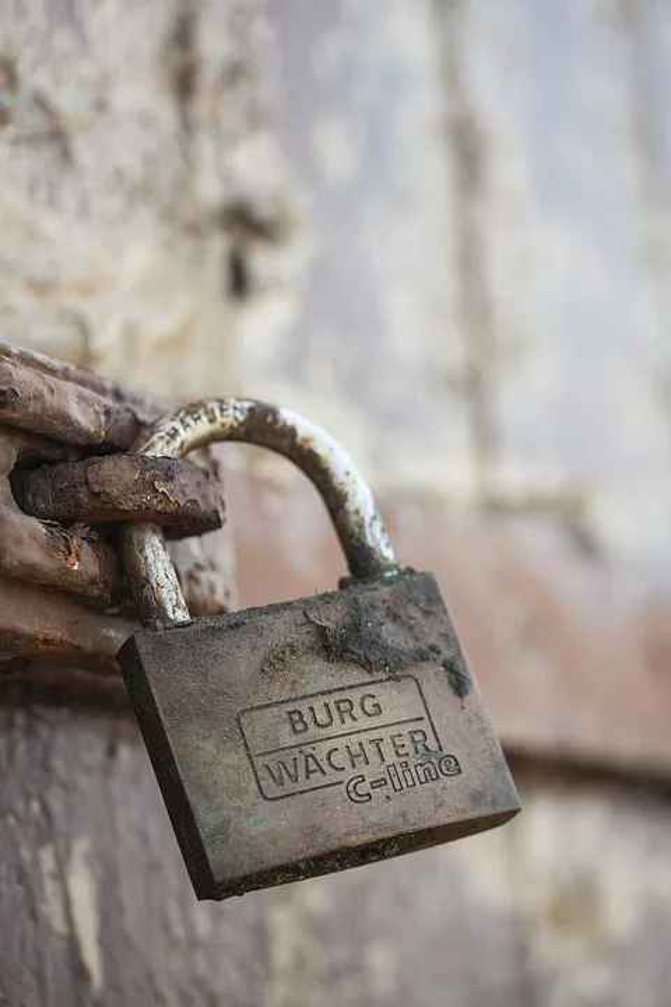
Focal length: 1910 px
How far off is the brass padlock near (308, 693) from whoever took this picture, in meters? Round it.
The camera is 0.27 m from the brass padlock near (308, 693).
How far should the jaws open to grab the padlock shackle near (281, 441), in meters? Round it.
That'd be about 0.04 m.
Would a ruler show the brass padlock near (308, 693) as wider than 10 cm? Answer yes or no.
No
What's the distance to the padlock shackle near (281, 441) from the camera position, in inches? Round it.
Around 12 in.
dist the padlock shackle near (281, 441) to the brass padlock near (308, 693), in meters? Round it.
Around 0.04 m, point to point.
